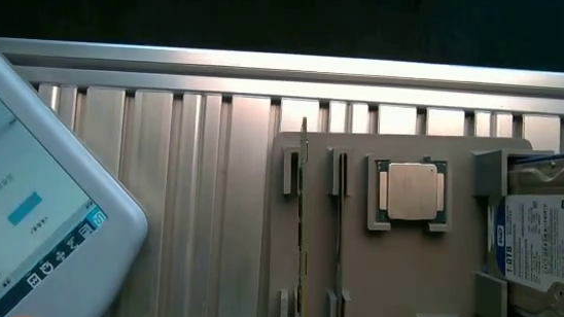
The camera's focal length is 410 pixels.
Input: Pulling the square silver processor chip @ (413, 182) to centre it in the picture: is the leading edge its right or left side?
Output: left
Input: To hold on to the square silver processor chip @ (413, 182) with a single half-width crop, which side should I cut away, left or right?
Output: left
